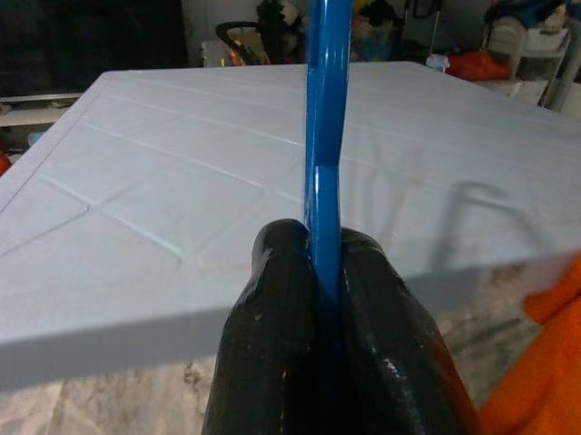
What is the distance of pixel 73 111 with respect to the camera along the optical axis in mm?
547

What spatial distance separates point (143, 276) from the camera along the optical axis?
0.765 ft

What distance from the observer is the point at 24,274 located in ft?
0.759

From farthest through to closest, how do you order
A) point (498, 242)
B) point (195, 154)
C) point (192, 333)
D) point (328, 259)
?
point (195, 154), point (498, 242), point (192, 333), point (328, 259)

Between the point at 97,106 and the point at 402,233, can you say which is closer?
the point at 402,233

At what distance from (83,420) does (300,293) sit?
104.4 cm

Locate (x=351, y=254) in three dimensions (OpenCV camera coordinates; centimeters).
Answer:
(1.3, 0.8, 7.8)

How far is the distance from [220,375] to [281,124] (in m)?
0.464

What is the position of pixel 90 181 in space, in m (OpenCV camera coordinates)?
(-0.190, -0.032, 0.344)

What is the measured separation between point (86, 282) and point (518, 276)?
0.305 m

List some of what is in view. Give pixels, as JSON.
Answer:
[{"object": "blue hanger bar", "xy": [326, 136]}]

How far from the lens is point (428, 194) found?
1.116ft

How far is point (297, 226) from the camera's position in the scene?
91 millimetres

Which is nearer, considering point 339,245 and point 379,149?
point 339,245

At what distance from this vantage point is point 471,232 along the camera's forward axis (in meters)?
0.291

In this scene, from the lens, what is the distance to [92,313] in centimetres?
20.9

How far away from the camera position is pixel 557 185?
0.371 metres

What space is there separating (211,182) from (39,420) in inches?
35.05
